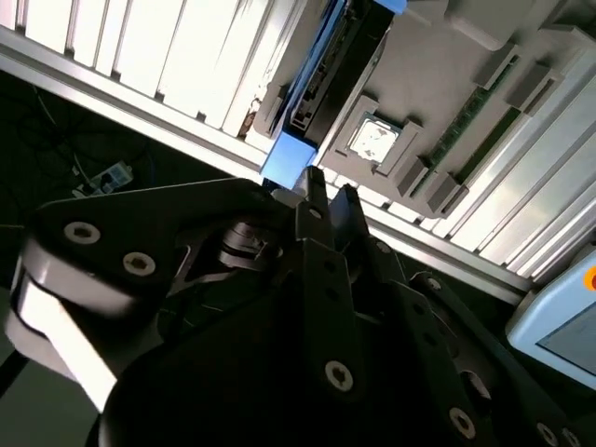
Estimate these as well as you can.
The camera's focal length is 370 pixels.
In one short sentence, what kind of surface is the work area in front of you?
It is a silvery metal surface with long parallel grooves.
How long would a straight line from the point near column 321, row 70 to the spot at column 66, row 123 be in inches? Answer in a sentence.
Between the point near column 321, row 70 and the spot at column 66, row 123, the distance is 51.1 inches.
Guess how far the spot at column 575, row 154 is from the lens. (in inches) Answer in a sentence.
The distance from the camera to the spot at column 575, row 154 comes out to 13.5 inches.
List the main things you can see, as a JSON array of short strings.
["black gripper", "grey fixture", "square silvery chip", "green circuit boards in slots", "blue and black part", "grooved metal table", "handheld device with a screen and an orange-red button", "cables"]
Verify: the spot at column 66, row 123 has smaller depth from the camera than the point near column 321, row 70. (yes/no)
no
checking depth order, the spot at column 448, row 426 or the spot at column 592, row 246 nearer the camera? Answer in a sentence.
Between the spot at column 448, row 426 and the spot at column 592, row 246, the one more in the foreground is the spot at column 448, row 426.
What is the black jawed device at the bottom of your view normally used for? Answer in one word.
Gripping
